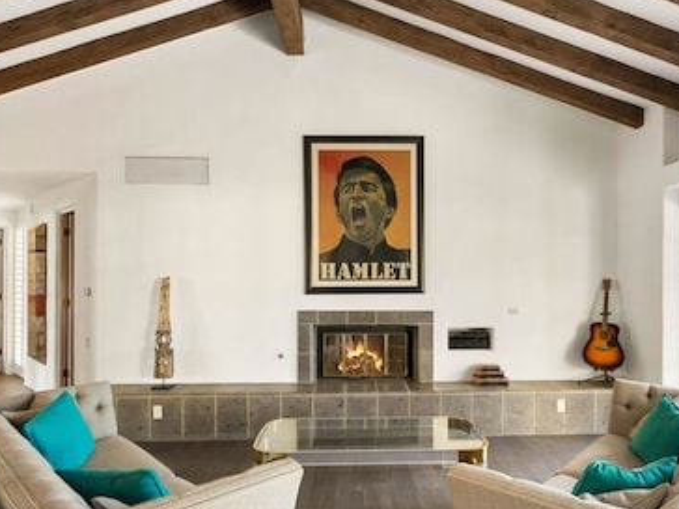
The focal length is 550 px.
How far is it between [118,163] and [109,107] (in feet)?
1.71

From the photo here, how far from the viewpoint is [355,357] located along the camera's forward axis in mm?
5435

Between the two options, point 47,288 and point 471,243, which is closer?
point 471,243

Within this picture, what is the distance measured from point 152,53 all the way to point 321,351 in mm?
3238

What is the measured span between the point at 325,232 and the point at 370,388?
1512 mm

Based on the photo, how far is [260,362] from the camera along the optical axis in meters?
5.16

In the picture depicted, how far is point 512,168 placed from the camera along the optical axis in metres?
5.24

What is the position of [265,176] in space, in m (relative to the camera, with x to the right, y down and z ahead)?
(-0.68, -0.73, 5.23)

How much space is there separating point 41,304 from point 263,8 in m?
4.35

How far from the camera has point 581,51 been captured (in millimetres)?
4177

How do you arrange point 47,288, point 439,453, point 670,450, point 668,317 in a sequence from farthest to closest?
point 47,288, point 668,317, point 439,453, point 670,450

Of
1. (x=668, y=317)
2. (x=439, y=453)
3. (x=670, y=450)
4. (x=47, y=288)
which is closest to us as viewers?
(x=670, y=450)

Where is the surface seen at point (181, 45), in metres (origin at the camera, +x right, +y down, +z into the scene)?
(-1.46, -1.95, 5.26)

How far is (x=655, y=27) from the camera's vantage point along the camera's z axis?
3.55m

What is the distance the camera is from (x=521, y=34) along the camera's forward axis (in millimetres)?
4167

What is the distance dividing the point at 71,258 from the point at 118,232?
3.94 feet

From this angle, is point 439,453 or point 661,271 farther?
point 661,271

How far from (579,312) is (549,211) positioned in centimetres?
102

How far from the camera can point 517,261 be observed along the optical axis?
17.1 feet

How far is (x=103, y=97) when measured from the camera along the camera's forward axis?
5.23m

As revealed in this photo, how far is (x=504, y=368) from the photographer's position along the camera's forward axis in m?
5.16

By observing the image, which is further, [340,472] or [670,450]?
[340,472]

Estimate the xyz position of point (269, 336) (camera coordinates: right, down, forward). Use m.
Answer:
(-0.65, 0.78, 5.18)
